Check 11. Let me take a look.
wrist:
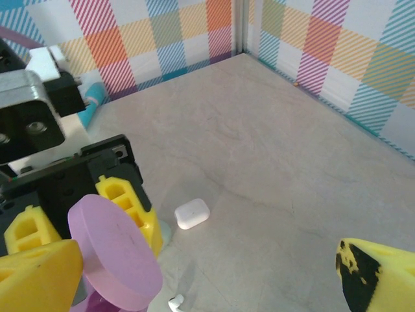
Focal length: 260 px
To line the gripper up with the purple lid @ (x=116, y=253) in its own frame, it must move 1.3cm down.
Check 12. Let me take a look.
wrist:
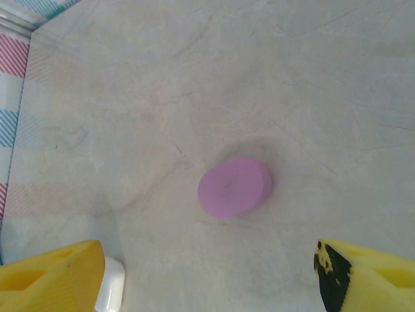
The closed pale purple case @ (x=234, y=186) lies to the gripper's right.
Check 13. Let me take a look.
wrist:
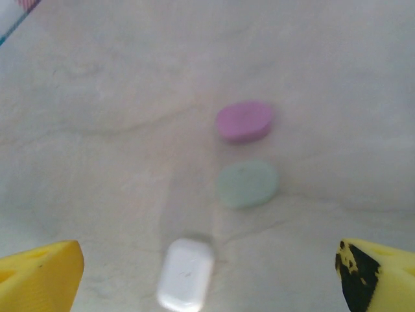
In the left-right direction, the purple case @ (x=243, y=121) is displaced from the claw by 3.9cm to the right.
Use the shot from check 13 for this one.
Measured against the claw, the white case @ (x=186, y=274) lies left.
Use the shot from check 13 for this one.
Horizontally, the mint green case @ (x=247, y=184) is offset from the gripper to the right.
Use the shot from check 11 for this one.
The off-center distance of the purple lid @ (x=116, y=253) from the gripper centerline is 3.9cm to the left.
